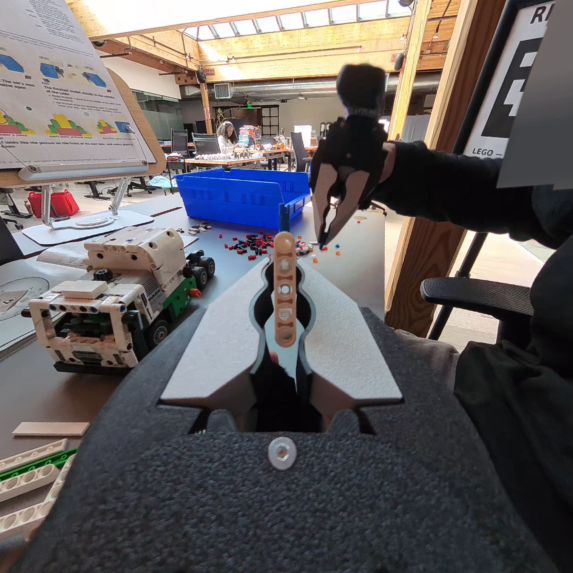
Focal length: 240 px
the stand at (62, 93) depth:
453 mm.
the tan beam at (283, 291) depth estimate:
103 mm.
farther from lens, the blue bin at (245, 195) or the spot at (293, 324):
The blue bin at (245, 195).
the spot at (49, 1) z-depth:
477 mm.
